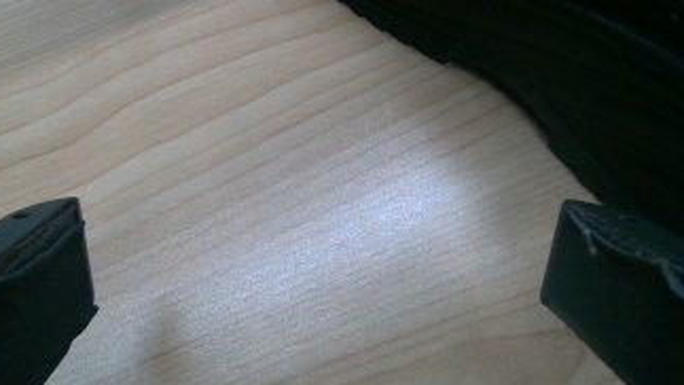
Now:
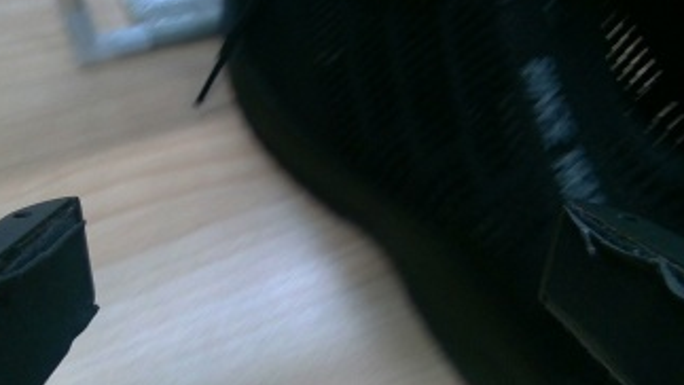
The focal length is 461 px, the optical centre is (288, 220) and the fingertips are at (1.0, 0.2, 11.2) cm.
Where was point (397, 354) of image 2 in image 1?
[525, 224]
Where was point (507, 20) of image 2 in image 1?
out of view
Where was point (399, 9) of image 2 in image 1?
out of view
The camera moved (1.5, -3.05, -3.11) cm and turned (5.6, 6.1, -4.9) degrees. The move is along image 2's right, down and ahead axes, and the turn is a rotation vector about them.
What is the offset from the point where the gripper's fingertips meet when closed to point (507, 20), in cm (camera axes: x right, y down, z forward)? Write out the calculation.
Same point in image 1: out of view, so can't triangulate
Estimated depth ~ 12.4 cm
Right of the camera = (x - centre x) * depth / focal length = (507 - 288) * 12.4 / 461 = 5.9 cm
Down from the camera = (y - centre y) * depth / focal length = (20 - 220) * 12.4 / 461 = -5.4 cm
Offset = (right, down, depth) - fingertips = (5.9, -5.4, 12.4) - (1.0, 0.2, 11.2) = (4.9, -5.6, 1.2) cm
Would the fingertips close on that exact spot? no
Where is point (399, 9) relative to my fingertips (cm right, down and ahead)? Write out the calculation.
Same point in image 1: out of view, so can't triangulate
Estimated depth ~ 14.0 cm
Right of the camera = (x - centre x) * depth / focal length = (399 - 288) * 14.0 / 461 = 3.4 cm
Down from the camera = (y - centre y) * depth / focal length = (9 - 220) * 14.0 / 461 = -6.4 cm
Offset = (right, down, depth) - fingertips = (3.4, -6.4, 14.0) - (1.0, 0.2, 11.2) = (2.4, -6.6, 2.8) cm
Would the fingertips close on that exact spot? no
